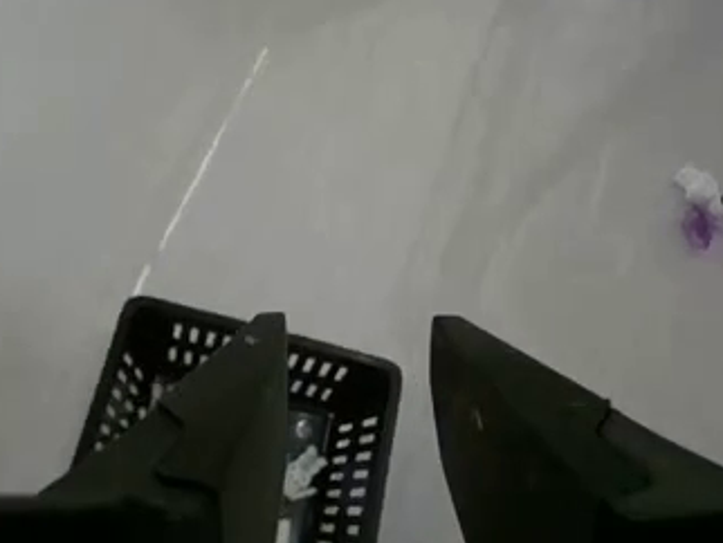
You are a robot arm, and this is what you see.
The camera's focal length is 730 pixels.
Quick one: in the hand's frame, is the black tray near (355,398) up or down from the tool line, and how far? Measure in cm. Positive means up.
-12.0

How far is the black tray near (355,398) in front of your fingers, counting only the direction they point? Measure in cm.
16.7

